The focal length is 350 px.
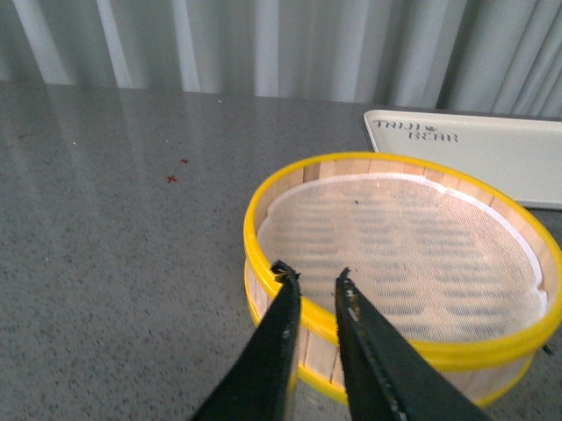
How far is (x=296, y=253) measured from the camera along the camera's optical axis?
27.6 centimetres

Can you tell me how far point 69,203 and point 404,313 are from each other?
13.77 inches

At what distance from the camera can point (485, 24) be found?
59.7 centimetres

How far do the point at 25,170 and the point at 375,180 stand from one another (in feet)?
1.38

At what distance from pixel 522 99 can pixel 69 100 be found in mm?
859

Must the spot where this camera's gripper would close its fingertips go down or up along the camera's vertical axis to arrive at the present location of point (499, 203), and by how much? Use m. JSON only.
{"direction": "up", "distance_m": 0.031}

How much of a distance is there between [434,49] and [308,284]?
0.56 metres

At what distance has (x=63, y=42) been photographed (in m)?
0.68

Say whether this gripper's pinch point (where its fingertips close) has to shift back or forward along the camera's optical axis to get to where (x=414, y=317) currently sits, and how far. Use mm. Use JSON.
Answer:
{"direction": "forward", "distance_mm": 127}

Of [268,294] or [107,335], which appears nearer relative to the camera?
[268,294]

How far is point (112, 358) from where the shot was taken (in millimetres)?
228

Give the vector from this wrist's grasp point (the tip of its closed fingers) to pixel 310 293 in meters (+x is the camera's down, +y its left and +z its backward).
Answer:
(0.032, -0.012, -0.140)

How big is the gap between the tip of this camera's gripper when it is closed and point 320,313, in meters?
0.09

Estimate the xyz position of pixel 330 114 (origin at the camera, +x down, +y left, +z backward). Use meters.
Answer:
(-0.187, -0.092, -0.646)

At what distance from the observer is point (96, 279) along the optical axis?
28.5 centimetres

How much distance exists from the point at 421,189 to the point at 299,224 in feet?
0.43

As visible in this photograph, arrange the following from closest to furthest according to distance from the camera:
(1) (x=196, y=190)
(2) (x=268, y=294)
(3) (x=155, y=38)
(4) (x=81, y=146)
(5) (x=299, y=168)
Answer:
(2) (x=268, y=294) → (5) (x=299, y=168) → (1) (x=196, y=190) → (4) (x=81, y=146) → (3) (x=155, y=38)

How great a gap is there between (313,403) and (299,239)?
0.12 metres

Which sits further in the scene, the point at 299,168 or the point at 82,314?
the point at 299,168

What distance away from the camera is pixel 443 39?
0.60 m

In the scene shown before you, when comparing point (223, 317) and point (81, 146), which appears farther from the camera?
point (81, 146)

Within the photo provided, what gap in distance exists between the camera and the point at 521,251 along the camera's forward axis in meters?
0.27

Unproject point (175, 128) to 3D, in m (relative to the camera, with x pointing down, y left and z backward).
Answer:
(-0.140, 0.169, -0.561)

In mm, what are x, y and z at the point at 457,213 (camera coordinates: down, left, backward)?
(-2, -163, -320)

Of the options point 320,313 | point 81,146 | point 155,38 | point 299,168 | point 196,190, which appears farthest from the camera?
point 155,38

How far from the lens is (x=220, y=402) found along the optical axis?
58 millimetres

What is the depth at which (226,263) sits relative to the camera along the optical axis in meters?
0.31
